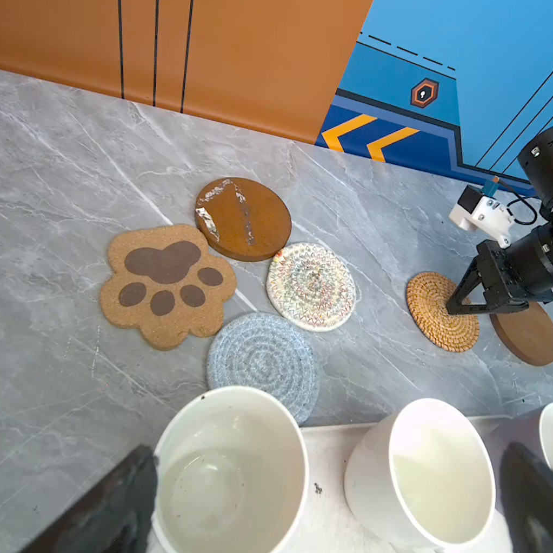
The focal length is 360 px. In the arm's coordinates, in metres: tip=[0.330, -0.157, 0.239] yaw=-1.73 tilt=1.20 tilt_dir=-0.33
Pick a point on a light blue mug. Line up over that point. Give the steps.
Light blue mug: pixel (228, 479)
Going straight down, the gripper lands at: (199, 541)
Gap right in the picture ≈ 0.013 m
Gap up in the picture ≈ 0.035 m
Picture right, in the arm's axes = (cos(yaw), sin(yaw)) = (cos(-1.73), sin(-1.73)) = (-0.159, -0.987)
Picture up, in the arm's axes = (-sin(yaw), cos(yaw)) = (0.987, -0.159)
Move = gap right * picture right + gap up * picture up = 0.013 * (-0.159, -0.987) + 0.035 * (0.987, -0.159) = (0.032, -0.018) m
Target = tip + move = (0.330, -0.157) + (0.032, -0.018) = (0.362, -0.175) m
Distance to move = sqrt(0.032^2 + (-0.018)^2) = 0.037 m
Lined up before moving (within 0.02 m)? 0.037 >= 0.02, so no
